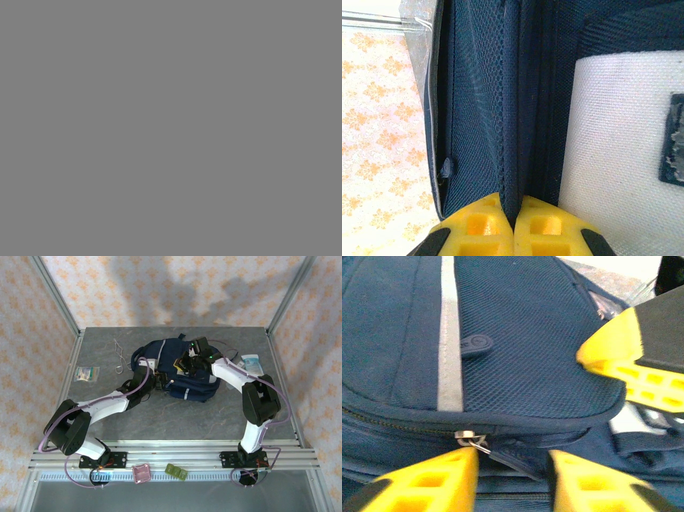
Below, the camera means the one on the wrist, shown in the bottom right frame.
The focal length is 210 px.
Input: Can you tell how far the point at (497, 343) is from the camera in mm?
Output: The camera is 115 mm from the point at (497, 343).
Input: need distance the point at (525, 357) to the point at (540, 425)
Give it in mm.
Output: Estimated: 40 mm.
Input: Let me know the depth of the student bag at (524, 357). Give it in mm.
Output: Roughly 114 mm.
Input: Is the point at (525, 357) nearer the camera than the point at (427, 379) is?
Output: no
Input: How far would I have to move to get from the student bag at (524, 357) to the point at (427, 379) in a straight line in mm?
Output: I'd say 51 mm.
Input: Let me check the distance from the point at (466, 351) to the point at (623, 358). Give it in mm.
Output: That's roughly 76 mm.
Input: Find the depth of the point at (466, 351). Give it in mm.
Output: About 101 mm.
